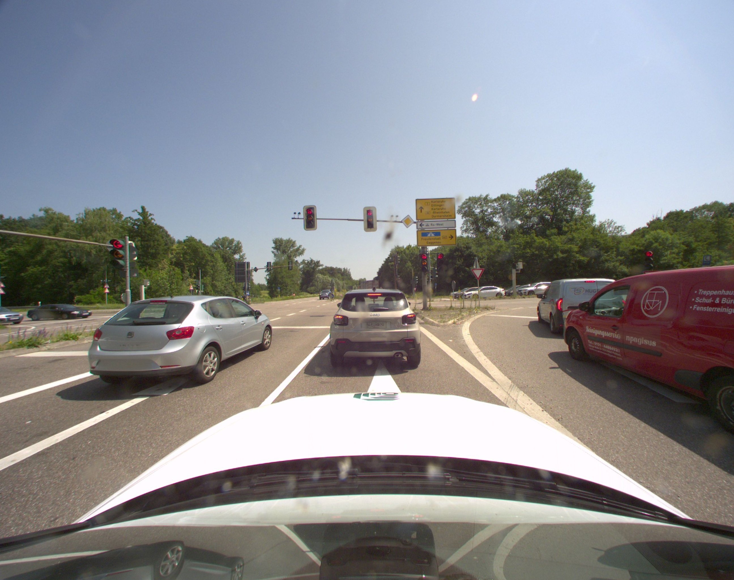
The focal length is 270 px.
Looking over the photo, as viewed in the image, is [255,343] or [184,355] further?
[255,343]

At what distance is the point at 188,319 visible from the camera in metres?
4.30

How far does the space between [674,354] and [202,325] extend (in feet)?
21.6

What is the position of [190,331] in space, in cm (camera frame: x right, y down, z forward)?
(-284, 66, 430)

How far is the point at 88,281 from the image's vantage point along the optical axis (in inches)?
2325

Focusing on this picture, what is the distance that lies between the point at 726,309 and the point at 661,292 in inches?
34.7

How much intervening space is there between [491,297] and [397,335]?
26.5 metres

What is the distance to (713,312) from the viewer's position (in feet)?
10.0

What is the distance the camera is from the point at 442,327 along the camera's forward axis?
1062cm

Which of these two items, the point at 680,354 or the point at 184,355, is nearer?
the point at 680,354

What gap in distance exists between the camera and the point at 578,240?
46.8 meters

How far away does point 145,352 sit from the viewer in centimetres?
401

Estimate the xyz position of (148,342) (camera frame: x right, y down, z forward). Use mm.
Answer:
(-3314, 793, 4077)

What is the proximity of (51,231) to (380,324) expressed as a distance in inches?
3560

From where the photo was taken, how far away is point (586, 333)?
5.39 m

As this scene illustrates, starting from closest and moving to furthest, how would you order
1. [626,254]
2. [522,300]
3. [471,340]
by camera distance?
[471,340]
[522,300]
[626,254]

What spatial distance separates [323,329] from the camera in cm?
1061

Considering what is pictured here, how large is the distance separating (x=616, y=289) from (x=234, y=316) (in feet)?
24.3

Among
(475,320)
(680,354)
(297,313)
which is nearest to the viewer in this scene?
(680,354)

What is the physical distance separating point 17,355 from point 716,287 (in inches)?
511

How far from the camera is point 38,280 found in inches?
2275

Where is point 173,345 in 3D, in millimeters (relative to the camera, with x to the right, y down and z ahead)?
(-2958, 833, 4087)

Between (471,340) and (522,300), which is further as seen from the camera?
(522,300)
